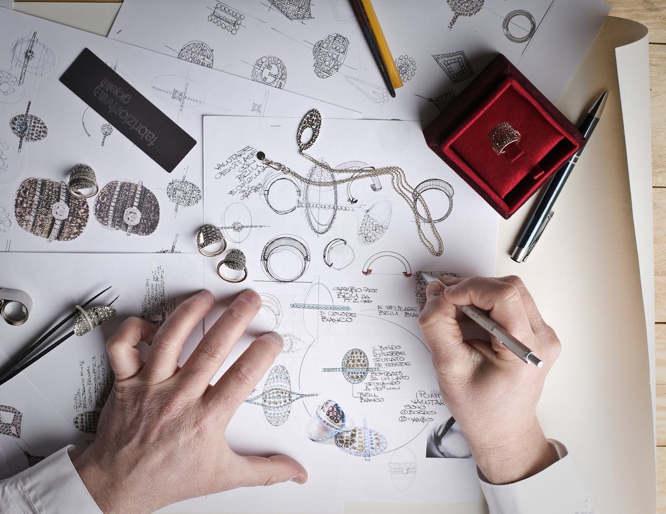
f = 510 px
How wide do my fingers need to spread to hold the silver ballpoint pen at (554, 189)? Round it.
My estimate is 0.01 meters.
How wide do my fingers need to spread to hold the black card? Round it.
My estimate is 0.03 meters.
How wide do my fingers need to spread to hold the red velvet ring box? Round it.
My estimate is 0.08 meters.
The black card length? Round it.
Best guess, 0.10 meters.
Q: distance between the silver ballpoint pen at (554, 189) and the red velvet ring box at (520, 156)? Round it.
Close to 0.04 meters.
